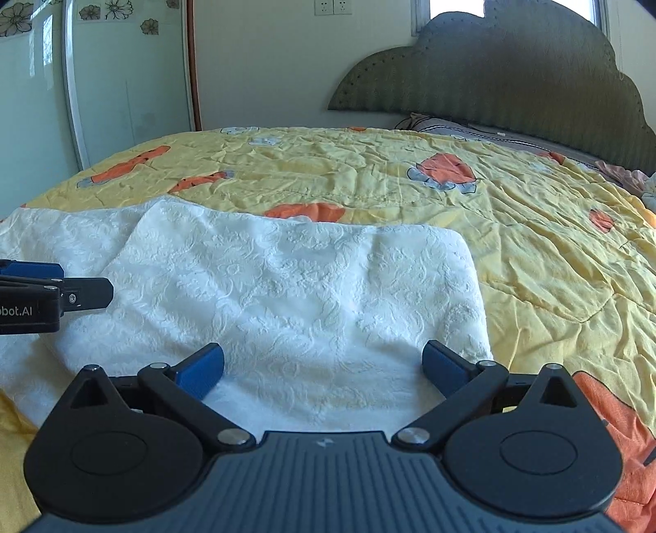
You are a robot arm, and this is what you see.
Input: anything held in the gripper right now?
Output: No, nothing between the jaws
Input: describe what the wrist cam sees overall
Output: The camera looks across a bed covered with a yellow patterned quilt, with a white embossed cloth laid on top near the gripper. A dark curved headboard with studded edges stands at the far end, below a window. Pale glossy panels with flower decorations are at the upper left.
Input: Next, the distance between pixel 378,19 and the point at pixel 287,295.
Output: 1464mm
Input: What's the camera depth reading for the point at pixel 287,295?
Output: 173mm
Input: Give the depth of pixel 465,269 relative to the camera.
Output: 179mm
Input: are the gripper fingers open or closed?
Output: Open
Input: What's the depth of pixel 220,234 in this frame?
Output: 213mm
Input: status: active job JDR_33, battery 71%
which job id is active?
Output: The active job is JDR_33.
